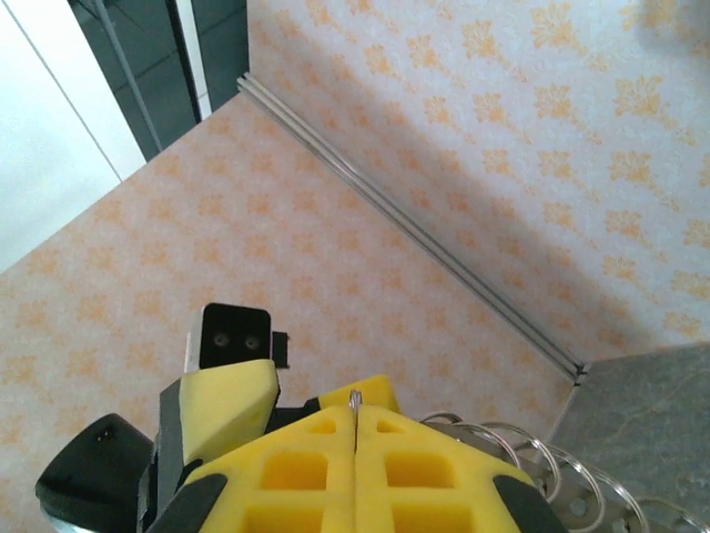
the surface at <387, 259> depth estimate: 91.3 centimeters
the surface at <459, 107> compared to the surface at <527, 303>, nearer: The surface at <459, 107>
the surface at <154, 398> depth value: 74.5 centimeters
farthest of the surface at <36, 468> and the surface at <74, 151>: The surface at <74, 151>
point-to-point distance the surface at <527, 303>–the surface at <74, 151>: 235.4 centimeters
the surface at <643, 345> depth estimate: 74.0 centimeters
